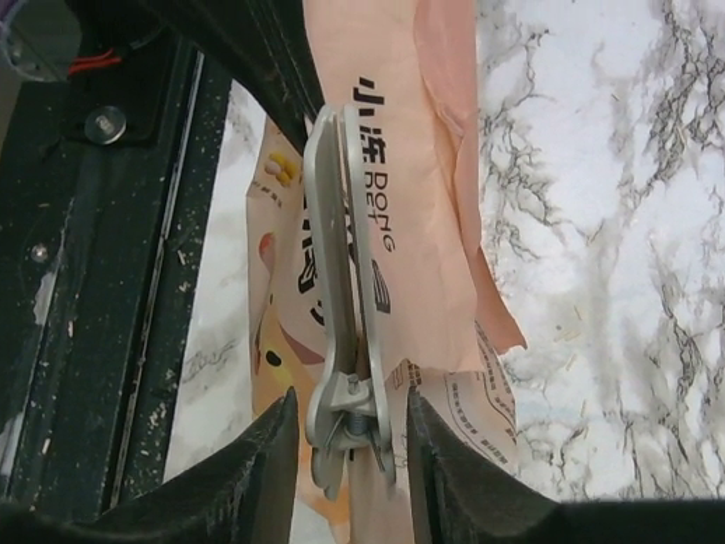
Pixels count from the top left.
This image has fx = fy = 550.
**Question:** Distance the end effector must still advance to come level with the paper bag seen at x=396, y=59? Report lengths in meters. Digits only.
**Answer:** 0.134

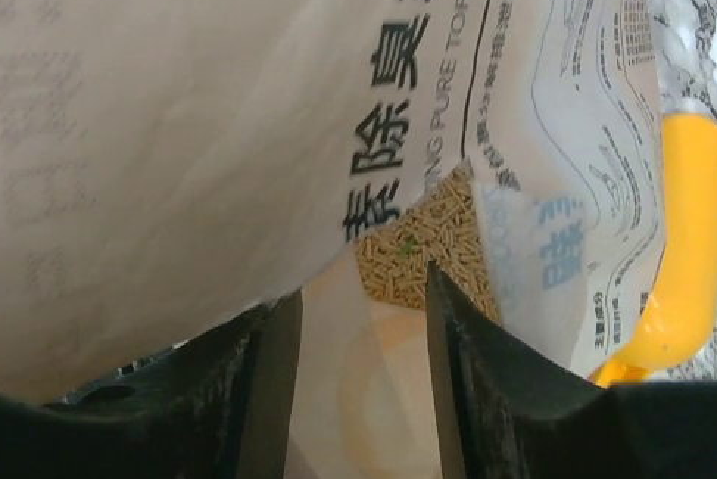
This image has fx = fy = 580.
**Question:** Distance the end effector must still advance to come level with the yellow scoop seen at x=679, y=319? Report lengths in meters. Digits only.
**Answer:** 0.038

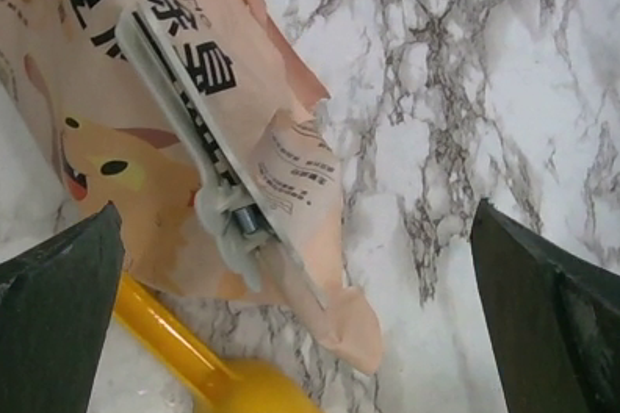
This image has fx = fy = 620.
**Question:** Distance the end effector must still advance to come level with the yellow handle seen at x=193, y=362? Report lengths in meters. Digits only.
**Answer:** 0.042

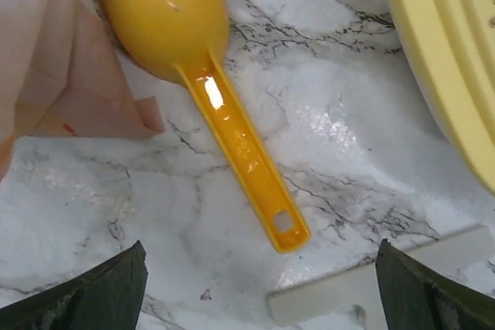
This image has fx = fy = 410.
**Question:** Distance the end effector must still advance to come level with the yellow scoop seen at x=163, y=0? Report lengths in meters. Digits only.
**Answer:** 0.114

